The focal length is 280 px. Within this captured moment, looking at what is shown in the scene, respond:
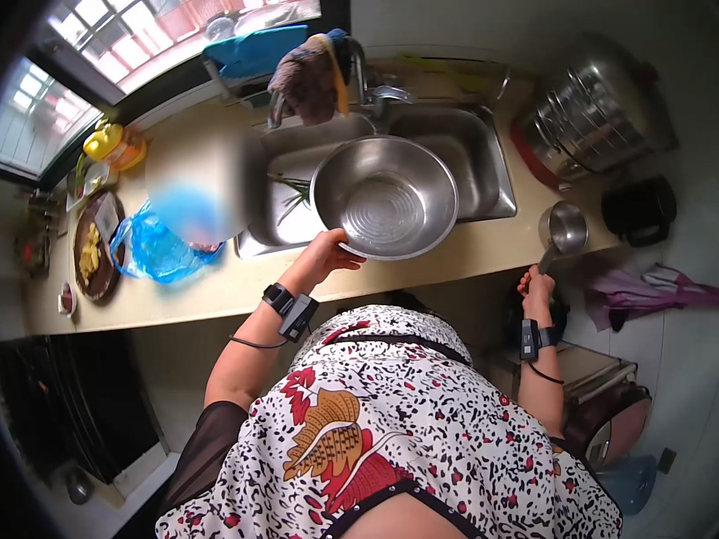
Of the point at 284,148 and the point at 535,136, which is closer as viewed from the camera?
the point at 535,136

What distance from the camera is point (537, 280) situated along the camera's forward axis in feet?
1.522

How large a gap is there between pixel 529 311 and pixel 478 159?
49.2cm

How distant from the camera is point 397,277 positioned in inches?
24.05

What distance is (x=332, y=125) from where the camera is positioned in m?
0.688

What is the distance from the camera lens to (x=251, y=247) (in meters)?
0.653

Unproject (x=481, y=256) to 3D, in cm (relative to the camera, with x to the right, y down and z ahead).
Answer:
(28.4, -3.1, 60.5)

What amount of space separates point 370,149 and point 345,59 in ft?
0.588

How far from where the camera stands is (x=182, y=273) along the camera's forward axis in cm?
60.9

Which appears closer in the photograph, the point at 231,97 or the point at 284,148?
the point at 231,97

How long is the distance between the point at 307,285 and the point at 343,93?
0.323 meters

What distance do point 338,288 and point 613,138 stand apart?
0.685 m

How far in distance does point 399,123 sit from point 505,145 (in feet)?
0.966

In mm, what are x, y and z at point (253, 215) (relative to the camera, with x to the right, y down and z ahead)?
(-300, -150, 727)

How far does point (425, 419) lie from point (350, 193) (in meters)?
0.486

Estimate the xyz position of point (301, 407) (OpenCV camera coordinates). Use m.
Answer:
(-0.051, 0.116, 0.209)

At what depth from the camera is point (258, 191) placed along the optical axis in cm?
72.9

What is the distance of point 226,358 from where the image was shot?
13.94 inches

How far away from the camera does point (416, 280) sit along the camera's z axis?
0.615 meters

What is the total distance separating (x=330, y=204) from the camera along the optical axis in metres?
0.509

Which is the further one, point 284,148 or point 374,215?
point 284,148
